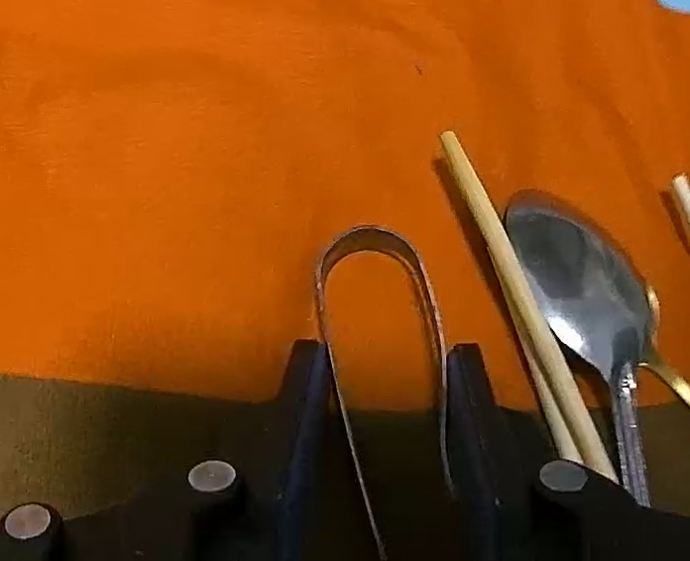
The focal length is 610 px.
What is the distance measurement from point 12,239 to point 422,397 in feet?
0.323

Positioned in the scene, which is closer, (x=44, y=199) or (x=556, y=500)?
(x=556, y=500)

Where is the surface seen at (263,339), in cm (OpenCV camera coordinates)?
(-1.7, 1.3, 12.8)

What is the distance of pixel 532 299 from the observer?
0.134 metres

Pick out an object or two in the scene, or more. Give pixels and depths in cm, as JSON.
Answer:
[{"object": "orange cloth", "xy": [158, 113], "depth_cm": 14.3}, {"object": "steel spoon", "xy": [579, 286], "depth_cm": 14.0}, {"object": "looped metal whisk handle", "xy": [369, 240], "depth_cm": 14.2}]

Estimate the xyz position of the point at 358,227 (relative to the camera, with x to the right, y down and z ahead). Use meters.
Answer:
(0.003, -0.012, 0.142)

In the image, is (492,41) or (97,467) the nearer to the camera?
(97,467)

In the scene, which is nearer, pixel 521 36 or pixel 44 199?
pixel 44 199

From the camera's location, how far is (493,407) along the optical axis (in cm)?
9.9

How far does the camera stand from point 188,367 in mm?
123

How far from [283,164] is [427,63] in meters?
0.055

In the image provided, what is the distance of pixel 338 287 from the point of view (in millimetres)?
136

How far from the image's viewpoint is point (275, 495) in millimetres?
82

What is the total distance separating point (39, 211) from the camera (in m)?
0.128

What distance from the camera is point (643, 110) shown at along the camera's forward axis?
0.178 m

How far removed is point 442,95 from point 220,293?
3.26 inches

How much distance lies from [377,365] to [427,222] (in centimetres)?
3.8

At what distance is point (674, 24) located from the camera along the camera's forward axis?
0.200 m
